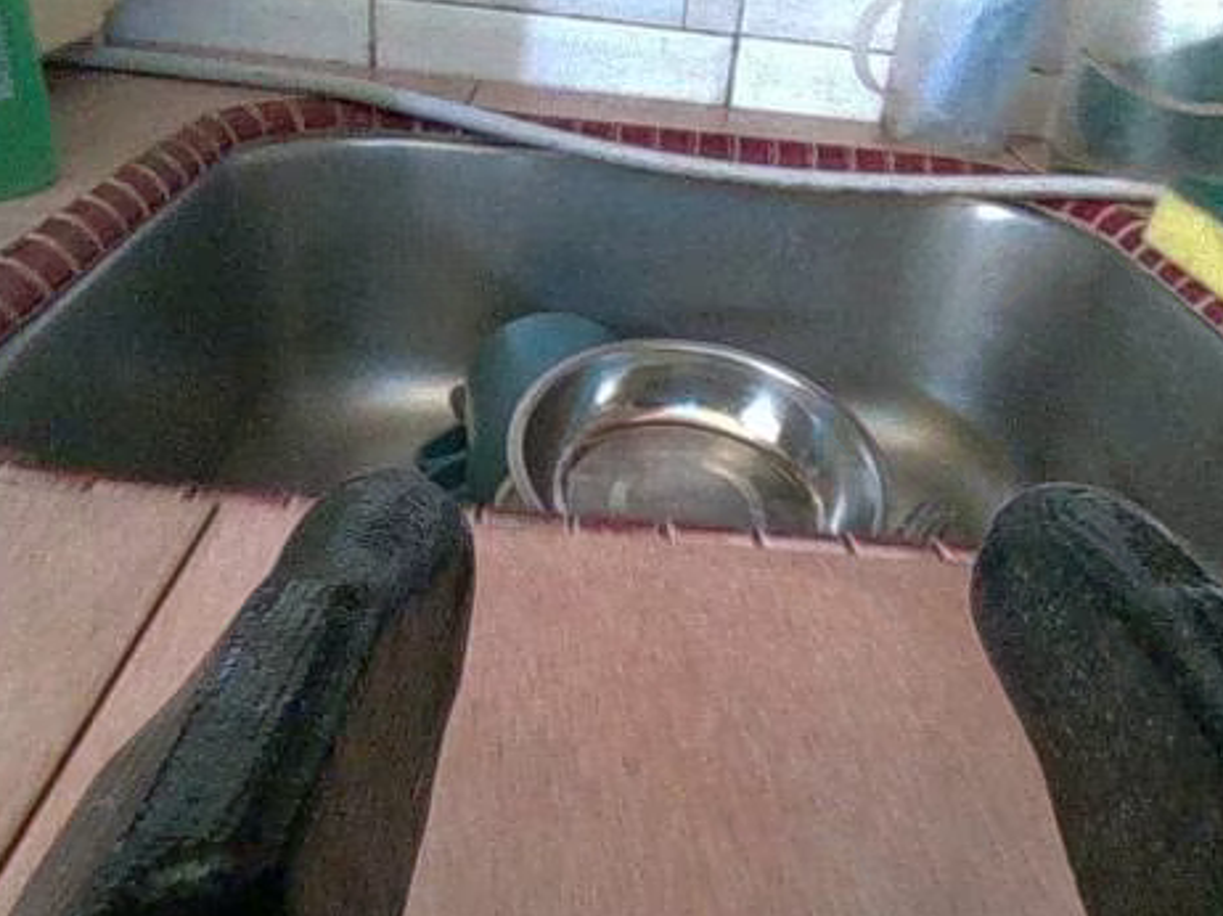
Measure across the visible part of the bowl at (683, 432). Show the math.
Physical size ≈ 13.9 cm
Endpoints: (512, 418), (874, 448)
Size in pixels = sqrt((874 - 512)^2 + (448 - 418)^2) = 363 px
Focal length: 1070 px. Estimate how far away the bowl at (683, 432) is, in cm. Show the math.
Distance = focal length * physical size / size in pixels = 1070 * 13.9 / 363 = 41.0 cm
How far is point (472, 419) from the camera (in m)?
0.469
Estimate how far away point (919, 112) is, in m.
0.520
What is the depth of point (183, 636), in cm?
17.7
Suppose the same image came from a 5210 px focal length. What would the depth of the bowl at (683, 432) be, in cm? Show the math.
Distance = focal length * physical size / size in pixels = 5210 * 13.9 / 363 = 199.5 cm
